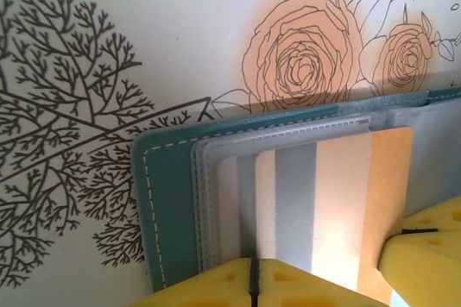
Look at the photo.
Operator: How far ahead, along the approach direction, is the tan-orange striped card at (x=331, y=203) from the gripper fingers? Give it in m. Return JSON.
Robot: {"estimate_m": 0.013}
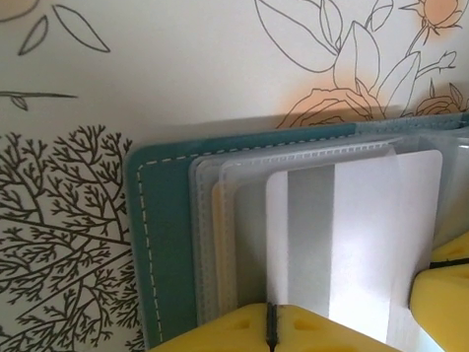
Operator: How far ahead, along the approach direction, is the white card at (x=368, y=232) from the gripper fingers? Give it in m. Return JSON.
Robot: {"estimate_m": 0.018}
